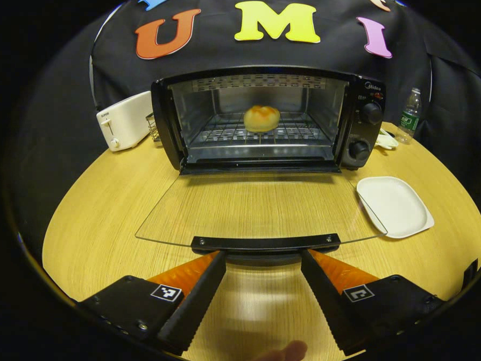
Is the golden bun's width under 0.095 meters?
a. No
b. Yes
b. Yes
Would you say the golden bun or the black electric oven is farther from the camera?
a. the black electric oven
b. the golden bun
b. the golden bun
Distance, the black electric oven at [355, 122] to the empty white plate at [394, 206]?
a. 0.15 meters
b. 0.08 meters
a. 0.15 meters
